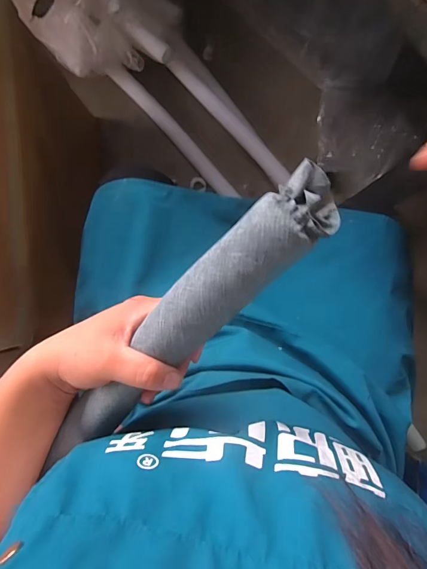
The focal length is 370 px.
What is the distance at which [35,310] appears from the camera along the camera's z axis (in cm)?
57.2

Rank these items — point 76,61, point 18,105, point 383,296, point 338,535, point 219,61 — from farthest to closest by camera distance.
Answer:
point 219,61 > point 76,61 > point 18,105 > point 383,296 > point 338,535

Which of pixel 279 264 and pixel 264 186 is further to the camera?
pixel 264 186

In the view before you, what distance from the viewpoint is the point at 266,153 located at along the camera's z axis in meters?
0.96

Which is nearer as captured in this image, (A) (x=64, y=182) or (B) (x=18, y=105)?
(B) (x=18, y=105)

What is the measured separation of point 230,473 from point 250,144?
88.6 cm

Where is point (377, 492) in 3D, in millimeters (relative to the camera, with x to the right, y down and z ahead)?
(99, 126, 224)

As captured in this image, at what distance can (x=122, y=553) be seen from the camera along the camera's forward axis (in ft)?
0.60

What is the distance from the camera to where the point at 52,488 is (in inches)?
8.95

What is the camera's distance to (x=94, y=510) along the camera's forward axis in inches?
7.97

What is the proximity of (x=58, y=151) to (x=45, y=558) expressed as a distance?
0.71 m

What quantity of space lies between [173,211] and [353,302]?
273 mm

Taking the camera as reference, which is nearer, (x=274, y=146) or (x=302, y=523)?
(x=302, y=523)

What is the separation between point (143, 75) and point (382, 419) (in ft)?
3.29

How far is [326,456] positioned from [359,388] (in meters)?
0.20

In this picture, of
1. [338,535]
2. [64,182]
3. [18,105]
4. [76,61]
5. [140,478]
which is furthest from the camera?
[76,61]

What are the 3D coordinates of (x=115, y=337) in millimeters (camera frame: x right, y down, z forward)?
(-70, 37, 262)

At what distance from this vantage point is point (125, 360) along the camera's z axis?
24.7 centimetres

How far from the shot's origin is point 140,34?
91.6 centimetres

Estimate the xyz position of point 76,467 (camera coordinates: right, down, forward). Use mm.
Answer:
(-90, 119, 243)

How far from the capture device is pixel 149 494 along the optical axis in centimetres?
21.5

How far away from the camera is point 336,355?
0.45 metres

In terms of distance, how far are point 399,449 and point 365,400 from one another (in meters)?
0.07
